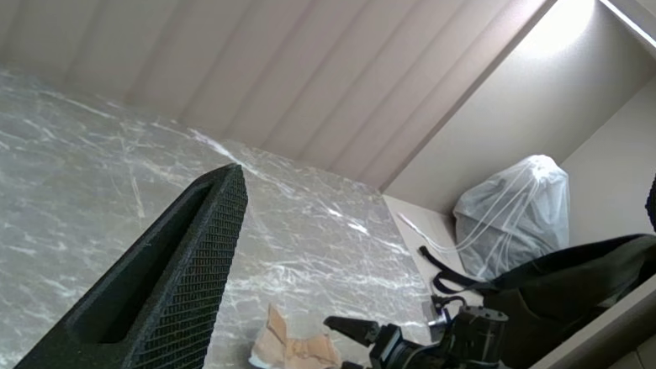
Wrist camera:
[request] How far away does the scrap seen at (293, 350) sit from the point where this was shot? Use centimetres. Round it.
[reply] 67 centimetres.
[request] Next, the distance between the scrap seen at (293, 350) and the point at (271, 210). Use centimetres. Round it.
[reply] 25 centimetres.
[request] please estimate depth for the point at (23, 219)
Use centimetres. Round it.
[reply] 60 centimetres.
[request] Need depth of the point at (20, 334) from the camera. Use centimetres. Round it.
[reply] 51 centimetres.
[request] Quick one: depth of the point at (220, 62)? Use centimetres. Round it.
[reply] 83 centimetres.
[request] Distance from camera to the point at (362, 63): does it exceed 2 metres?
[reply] No.
